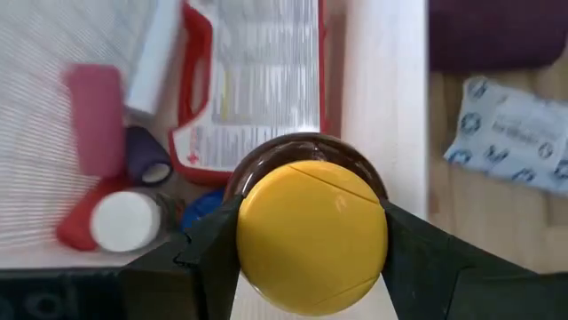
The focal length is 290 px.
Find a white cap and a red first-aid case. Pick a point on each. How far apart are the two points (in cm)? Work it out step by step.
White cap: pixel (125, 219), depth ≈ 25.3 cm
Red first-aid case: pixel (193, 137), depth ≈ 30.4 cm
Offset in the image plane ≈ 8.9 cm
Depth offset = 30.4 - 25.3 = 5.1 cm
Total distance = √(offset in the image plane² + depth offset²) = √(8.9² + 5.1²) = 10.3 cm
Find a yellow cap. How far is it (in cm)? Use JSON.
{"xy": [312, 227], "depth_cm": 8.9}
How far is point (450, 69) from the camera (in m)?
0.392
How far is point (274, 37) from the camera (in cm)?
32.8
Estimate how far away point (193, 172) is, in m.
0.297
